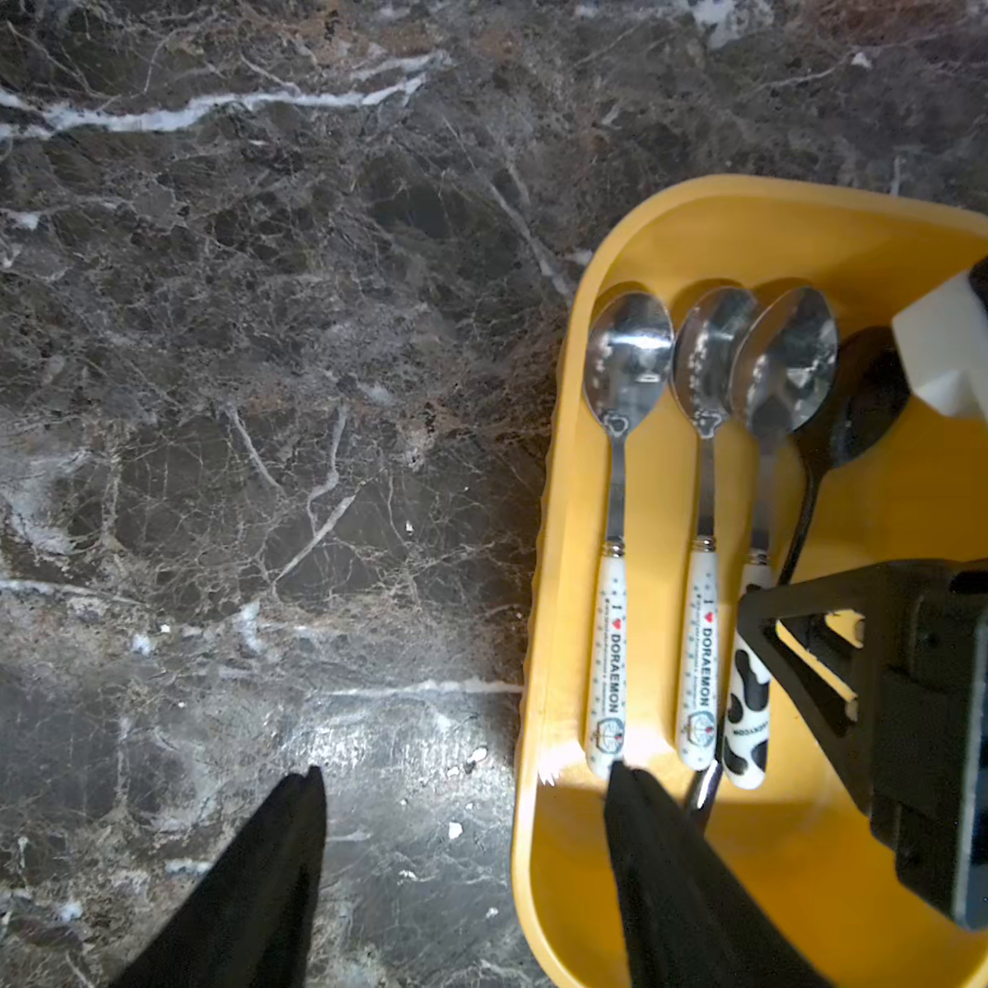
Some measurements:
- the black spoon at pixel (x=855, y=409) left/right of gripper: Right.
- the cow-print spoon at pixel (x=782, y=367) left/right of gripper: Right.
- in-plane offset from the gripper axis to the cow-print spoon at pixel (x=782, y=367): Right 12 cm / up 3 cm.
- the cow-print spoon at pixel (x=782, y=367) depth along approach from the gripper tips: 13 cm.
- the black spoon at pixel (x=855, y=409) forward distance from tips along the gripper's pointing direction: 14 cm.
